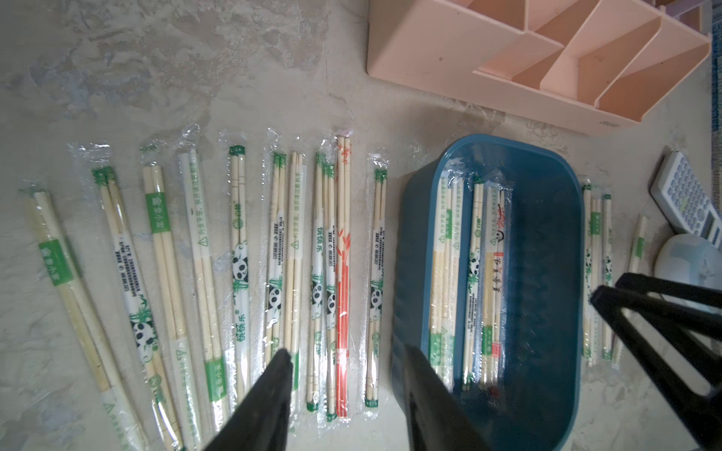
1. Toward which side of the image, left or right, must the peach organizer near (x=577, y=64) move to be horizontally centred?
left
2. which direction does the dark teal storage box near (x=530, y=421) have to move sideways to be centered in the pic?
left
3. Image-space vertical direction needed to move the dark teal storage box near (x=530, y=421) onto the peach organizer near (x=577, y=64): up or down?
up
